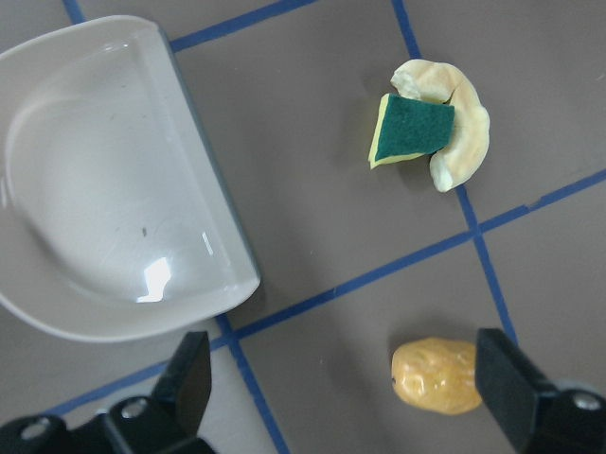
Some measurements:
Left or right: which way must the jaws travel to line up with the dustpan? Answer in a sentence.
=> To line up with the dustpan, the gripper must shift left.
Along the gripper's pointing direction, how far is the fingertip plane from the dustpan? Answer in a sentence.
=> The gripper's remaining advance to be level with the dustpan is 7.7 in.
